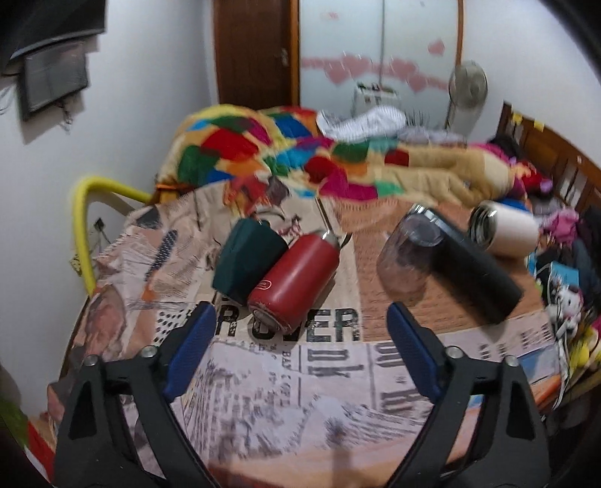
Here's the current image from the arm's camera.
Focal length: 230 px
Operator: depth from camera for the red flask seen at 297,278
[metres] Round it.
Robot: From where the picture was taken, the red flask seen at 297,278 is about 0.23 m away.
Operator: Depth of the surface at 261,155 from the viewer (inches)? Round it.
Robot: Looking through the camera, the surface at 261,155 is about 26 in away.
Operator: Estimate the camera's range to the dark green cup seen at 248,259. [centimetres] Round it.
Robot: Looking through the camera, the dark green cup seen at 248,259 is about 25 cm away.
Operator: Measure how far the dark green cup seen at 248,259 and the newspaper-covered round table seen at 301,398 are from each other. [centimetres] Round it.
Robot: Measured point to point, the dark green cup seen at 248,259 and the newspaper-covered round table seen at 301,398 are 16 cm apart.
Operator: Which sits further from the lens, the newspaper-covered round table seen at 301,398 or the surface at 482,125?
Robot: Of the surface at 482,125 and the newspaper-covered round table seen at 301,398, the one farther from the camera is the surface at 482,125.
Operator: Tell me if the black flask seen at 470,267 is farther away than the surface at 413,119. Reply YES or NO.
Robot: NO
